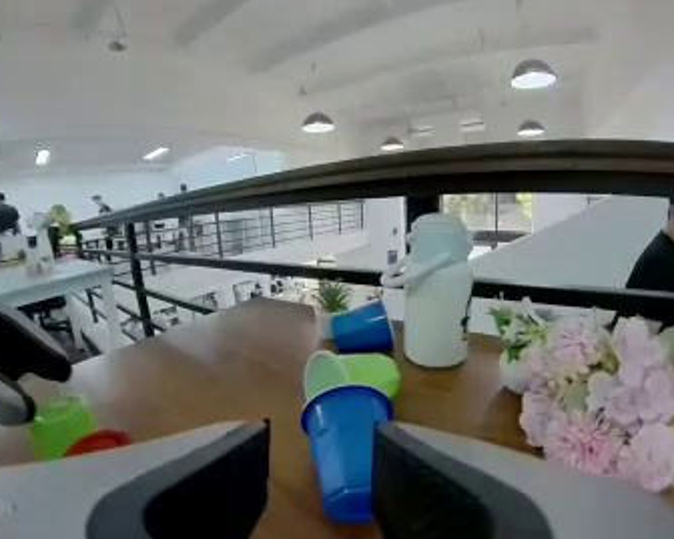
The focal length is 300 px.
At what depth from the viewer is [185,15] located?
9.385 feet

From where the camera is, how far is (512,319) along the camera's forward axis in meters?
0.263

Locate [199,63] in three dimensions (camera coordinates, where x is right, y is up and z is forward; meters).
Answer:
(-2.058, 3.192, 3.877)

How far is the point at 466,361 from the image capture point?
0.367 metres

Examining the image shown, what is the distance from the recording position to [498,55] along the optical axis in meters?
3.716

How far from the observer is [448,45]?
3749 millimetres

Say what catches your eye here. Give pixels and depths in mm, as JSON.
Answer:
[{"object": "blue cup", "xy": [344, 451], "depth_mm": 178}]

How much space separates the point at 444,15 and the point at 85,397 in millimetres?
4873

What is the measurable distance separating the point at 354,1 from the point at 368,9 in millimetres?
227

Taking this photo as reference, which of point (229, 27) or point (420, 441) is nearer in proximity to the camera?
point (420, 441)

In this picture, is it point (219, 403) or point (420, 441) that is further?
point (219, 403)

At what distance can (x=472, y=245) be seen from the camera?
34.9 cm

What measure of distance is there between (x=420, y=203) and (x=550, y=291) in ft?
0.871

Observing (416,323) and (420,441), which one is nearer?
(420,441)

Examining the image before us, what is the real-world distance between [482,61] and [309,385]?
537.7 cm

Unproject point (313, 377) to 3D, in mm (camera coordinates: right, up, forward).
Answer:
(-22, -107, 290)

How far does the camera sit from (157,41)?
10.303 ft

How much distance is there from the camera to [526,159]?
0.403 m
